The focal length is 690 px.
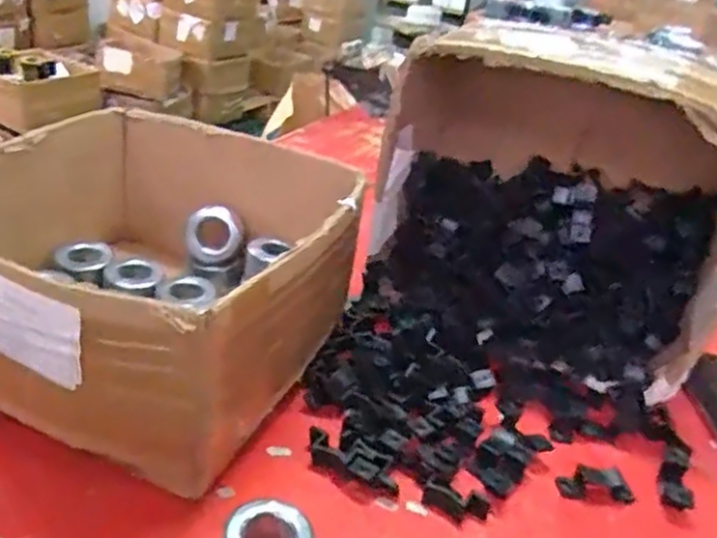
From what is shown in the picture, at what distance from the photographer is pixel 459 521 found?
22.21 inches

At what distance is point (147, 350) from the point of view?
465 millimetres

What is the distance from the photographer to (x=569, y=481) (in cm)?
62.0

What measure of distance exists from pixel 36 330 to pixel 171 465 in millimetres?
144

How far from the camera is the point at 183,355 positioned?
46.2cm

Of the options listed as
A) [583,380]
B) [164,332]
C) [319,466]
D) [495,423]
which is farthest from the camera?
[583,380]

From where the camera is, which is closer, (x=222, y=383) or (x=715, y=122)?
(x=222, y=383)

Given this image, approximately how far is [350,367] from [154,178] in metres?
0.30

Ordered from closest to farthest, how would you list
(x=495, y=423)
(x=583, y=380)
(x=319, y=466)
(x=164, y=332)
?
1. (x=164, y=332)
2. (x=319, y=466)
3. (x=495, y=423)
4. (x=583, y=380)

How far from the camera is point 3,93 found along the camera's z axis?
2.49 m

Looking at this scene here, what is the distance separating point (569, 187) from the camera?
79.4cm

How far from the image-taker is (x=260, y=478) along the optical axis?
57.2 cm

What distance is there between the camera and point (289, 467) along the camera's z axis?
1.928 feet

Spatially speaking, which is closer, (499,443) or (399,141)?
(499,443)

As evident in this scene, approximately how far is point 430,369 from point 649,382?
0.23 metres

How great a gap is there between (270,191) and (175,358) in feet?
1.11

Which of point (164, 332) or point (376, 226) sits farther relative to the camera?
point (376, 226)

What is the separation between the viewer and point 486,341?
0.76 meters

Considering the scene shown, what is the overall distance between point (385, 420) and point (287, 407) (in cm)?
9.2

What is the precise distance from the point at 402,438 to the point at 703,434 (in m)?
0.31

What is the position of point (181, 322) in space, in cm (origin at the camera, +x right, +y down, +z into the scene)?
(-11.6, 3.5, 44.6)

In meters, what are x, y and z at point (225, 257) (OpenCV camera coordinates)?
(-0.147, -0.013, 0.757)

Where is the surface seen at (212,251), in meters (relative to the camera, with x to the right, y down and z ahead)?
(-0.161, -0.019, 0.751)
